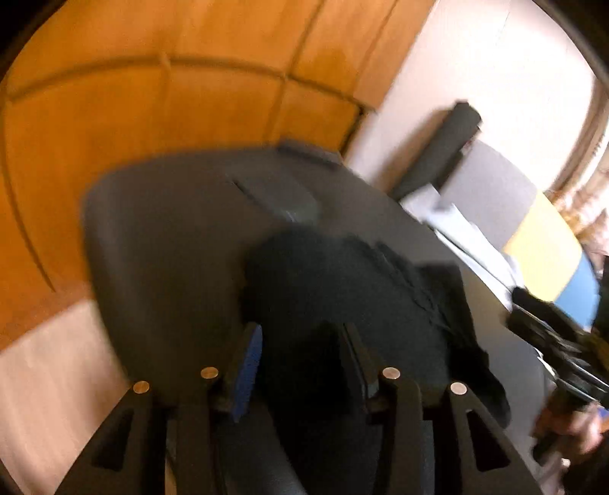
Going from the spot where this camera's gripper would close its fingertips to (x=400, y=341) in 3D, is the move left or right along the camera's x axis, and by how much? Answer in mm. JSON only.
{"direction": "right", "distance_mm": 79}

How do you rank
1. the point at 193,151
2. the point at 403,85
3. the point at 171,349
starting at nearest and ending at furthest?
1. the point at 171,349
2. the point at 193,151
3. the point at 403,85

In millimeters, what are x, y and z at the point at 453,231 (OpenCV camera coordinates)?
(470, -96, 606)

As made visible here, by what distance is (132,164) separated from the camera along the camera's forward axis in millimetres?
255

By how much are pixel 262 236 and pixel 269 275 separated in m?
0.074

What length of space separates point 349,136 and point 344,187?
64.2 centimetres

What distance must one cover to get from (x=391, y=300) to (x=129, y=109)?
508mm

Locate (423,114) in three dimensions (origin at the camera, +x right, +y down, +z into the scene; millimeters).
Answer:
(623, -749, 888)

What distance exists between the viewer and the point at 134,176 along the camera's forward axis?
23.7cm

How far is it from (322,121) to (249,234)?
68.9 cm

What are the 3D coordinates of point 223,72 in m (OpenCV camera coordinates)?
(-0.165, -0.406, 0.357)

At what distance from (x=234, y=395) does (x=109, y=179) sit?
1.034 ft

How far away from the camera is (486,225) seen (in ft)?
2.357

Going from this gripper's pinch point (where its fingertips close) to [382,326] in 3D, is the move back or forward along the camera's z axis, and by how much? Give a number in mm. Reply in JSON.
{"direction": "forward", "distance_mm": 39}

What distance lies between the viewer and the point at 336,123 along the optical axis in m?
0.793

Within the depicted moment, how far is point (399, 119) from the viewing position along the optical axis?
3.204ft

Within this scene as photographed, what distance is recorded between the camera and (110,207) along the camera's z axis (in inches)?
7.39

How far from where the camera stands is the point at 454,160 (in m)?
0.761

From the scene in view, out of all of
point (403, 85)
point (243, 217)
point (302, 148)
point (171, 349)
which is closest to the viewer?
point (171, 349)

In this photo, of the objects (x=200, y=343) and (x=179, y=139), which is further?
(x=179, y=139)

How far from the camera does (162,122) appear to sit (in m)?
0.345

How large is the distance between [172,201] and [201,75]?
13.02 inches

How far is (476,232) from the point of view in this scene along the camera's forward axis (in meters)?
0.634

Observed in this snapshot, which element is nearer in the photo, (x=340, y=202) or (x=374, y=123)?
(x=340, y=202)

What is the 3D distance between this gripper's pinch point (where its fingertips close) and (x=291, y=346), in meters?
0.017

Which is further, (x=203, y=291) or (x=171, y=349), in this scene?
(x=203, y=291)

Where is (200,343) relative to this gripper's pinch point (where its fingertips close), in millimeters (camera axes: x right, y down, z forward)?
(-67, 19, 9)
